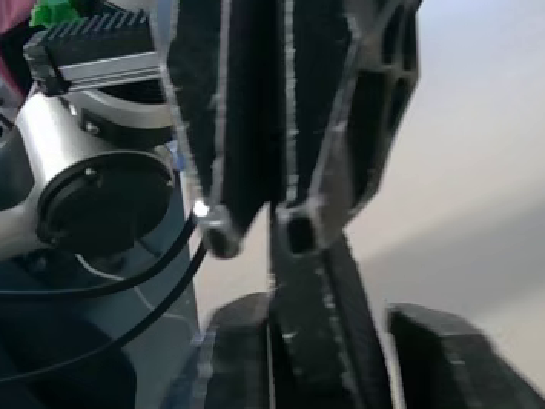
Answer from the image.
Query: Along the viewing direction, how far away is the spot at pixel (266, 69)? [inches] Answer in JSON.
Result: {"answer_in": 3.2}
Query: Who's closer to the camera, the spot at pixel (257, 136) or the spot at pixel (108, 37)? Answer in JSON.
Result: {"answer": "spot at pixel (257, 136)"}
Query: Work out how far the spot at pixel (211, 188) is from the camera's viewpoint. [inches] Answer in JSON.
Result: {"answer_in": 2.7}
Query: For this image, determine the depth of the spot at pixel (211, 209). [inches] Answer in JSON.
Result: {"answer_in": 2.6}
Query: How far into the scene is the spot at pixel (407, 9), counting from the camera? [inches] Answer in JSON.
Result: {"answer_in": 3.5}
